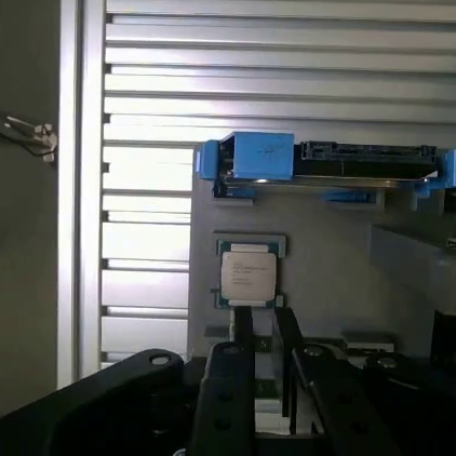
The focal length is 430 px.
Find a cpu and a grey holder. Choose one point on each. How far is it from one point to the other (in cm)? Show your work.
Cpu: at (249, 273), depth ~ 32.9 cm
Grey holder: at (324, 251), depth ~ 34.0 cm
Difference across the image ~ 6.3 cm
Depth difference = 34.0 - 32.9 = 1.1 cm
Total distance = sqrt(difference across the image**2 + depth difference**2) = sqrt(6.3**2 + 1.1**2) = 6.4 cm
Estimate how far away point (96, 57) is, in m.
0.34
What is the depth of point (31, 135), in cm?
114.6
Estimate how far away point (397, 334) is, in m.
0.34
